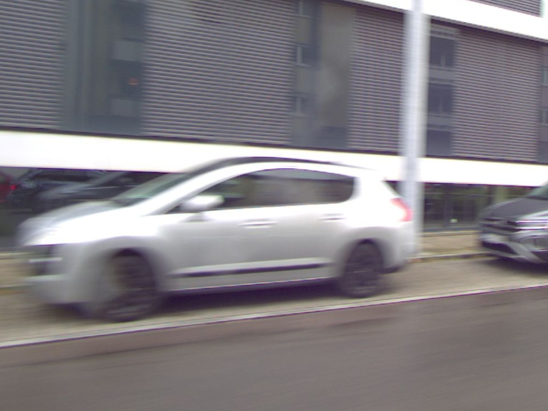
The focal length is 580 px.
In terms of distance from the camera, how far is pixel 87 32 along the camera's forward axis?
1049cm

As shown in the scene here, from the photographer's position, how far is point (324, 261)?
6761mm

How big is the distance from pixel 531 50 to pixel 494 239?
7390 millimetres

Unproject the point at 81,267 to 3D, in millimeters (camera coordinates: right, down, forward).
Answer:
(-1790, 561, 6084)

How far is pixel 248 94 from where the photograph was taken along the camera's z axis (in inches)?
454

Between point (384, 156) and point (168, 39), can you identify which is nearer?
point (168, 39)

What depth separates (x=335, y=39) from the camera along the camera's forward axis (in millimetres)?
11988

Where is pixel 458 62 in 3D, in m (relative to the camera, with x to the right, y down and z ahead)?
(4.34, -3.26, 13.07)

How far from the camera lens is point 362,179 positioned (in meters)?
7.05

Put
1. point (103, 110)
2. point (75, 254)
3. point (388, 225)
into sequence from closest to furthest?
point (75, 254) < point (388, 225) < point (103, 110)

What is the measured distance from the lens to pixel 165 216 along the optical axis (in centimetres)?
619

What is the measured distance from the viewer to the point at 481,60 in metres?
13.3

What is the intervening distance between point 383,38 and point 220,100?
12.7ft

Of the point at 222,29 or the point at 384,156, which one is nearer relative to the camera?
the point at 222,29

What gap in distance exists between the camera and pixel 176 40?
1102 centimetres

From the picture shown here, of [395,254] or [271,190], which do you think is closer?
[271,190]

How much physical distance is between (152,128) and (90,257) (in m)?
5.26

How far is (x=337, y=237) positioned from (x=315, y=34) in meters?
6.32

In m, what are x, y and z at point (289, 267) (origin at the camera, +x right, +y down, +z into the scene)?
(0.19, 0.66, 6.67)

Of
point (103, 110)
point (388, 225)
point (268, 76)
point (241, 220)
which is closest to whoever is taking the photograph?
point (241, 220)

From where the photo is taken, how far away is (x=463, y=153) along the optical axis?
43.7 feet

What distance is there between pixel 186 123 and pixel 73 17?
2.45 metres

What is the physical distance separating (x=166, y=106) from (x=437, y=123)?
594 cm
